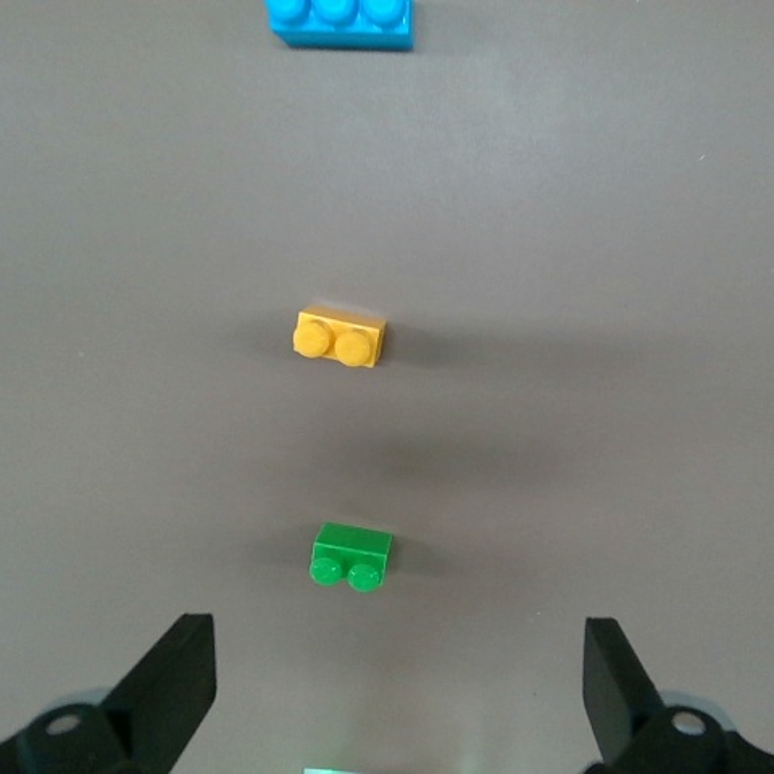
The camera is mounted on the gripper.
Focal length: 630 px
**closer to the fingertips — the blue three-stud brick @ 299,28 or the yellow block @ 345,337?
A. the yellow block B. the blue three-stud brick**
A.

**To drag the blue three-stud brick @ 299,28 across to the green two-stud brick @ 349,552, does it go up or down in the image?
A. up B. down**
B.

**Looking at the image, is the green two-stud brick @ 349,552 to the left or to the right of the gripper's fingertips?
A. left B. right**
A.

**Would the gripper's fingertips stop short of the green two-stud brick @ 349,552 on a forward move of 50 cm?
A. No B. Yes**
A.

